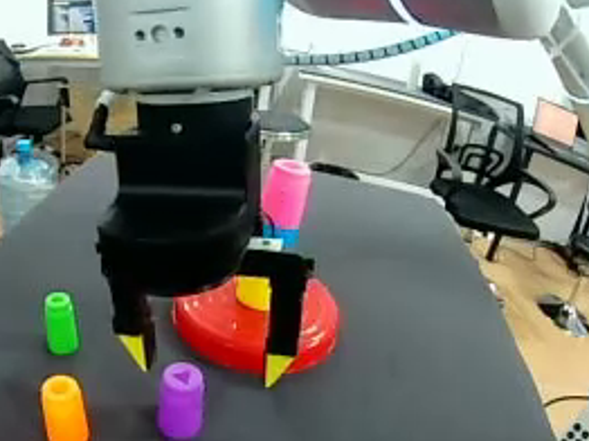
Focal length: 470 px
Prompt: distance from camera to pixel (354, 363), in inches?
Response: Depth: 17.9 in.

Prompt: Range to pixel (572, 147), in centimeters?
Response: Estimated at 285.9 cm.

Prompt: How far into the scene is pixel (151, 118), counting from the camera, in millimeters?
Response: About 229 mm.

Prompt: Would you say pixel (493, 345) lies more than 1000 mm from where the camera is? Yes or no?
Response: no

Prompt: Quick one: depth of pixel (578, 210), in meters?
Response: Maybe 3.138 m.

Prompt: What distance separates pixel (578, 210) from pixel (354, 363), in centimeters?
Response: About 342.0 cm, straight-line.

